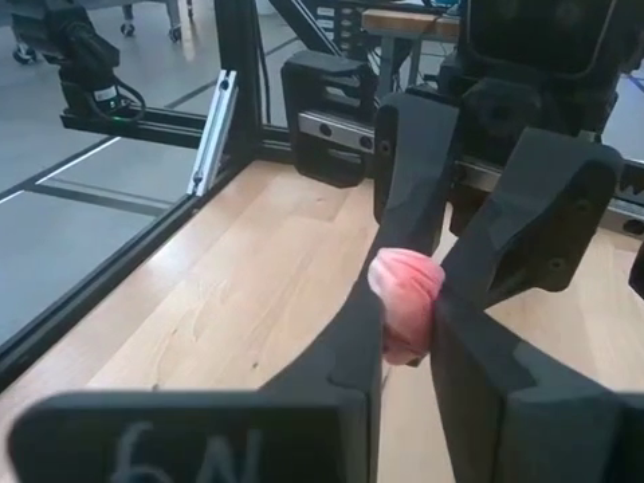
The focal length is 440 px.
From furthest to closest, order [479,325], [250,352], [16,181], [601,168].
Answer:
[16,181] → [250,352] → [601,168] → [479,325]

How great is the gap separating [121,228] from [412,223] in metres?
2.18

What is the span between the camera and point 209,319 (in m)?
0.34

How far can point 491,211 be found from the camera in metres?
0.13

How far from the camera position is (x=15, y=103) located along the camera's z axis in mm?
3561

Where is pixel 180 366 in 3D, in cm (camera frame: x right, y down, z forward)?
(-9.7, 8.7, 30.5)

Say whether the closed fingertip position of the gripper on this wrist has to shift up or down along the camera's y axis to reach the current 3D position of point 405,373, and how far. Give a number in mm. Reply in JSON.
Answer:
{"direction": "down", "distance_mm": 74}

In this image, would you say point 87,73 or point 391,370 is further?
point 87,73

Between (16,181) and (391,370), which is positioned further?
(16,181)

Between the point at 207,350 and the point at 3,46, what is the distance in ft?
20.24

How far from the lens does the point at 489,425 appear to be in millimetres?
62

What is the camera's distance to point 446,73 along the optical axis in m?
0.17

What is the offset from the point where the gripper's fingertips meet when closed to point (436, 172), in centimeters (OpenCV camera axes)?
(1.8, -4.1, 2.9)

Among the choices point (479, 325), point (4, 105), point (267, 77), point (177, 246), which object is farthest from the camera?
point (4, 105)

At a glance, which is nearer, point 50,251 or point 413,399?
point 413,399

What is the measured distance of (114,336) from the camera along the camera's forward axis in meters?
0.33

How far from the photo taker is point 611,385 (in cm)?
28.7

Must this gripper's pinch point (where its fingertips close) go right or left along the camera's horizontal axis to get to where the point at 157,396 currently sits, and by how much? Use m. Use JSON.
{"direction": "left", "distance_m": 0.032}

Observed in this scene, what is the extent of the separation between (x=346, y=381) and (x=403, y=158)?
97 mm

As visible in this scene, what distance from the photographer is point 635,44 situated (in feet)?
0.43

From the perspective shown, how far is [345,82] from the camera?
185 millimetres

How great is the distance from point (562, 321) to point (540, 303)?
23mm

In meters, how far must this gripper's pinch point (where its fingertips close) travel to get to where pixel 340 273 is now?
0.28

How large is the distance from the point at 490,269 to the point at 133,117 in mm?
657

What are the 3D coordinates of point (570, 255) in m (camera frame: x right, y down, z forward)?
(0.086, 0.005, 0.142)

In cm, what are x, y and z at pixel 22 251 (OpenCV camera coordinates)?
(-128.3, 4.3, 193.6)
